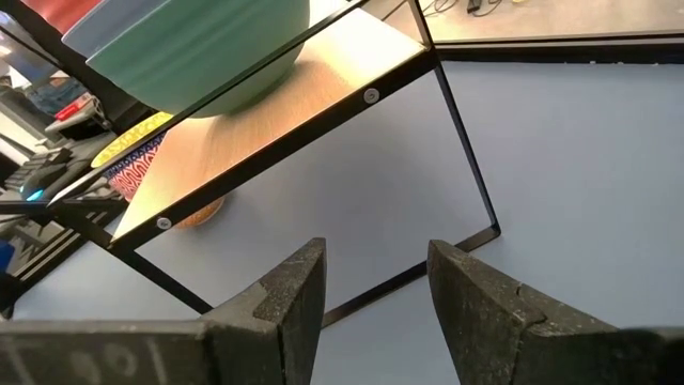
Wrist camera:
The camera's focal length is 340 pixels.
Q1. Which is farther from the robot gripper's fingertips: the green bowl near (198,41), or the light blue bowl near (112,15)?
(A) the green bowl
(B) the light blue bowl
A1. B

Q2. which direction does the green bowl near (198,41) need to be dragged to reach the light wooden board near (359,48), right or left?
(A) left
(B) right
A2. B

Q3. Does the gripper undershoot the light wooden board near (359,48) with its fingertips when it advances 200 millimeters in its pointing direction?
(A) Yes
(B) No
A3. B

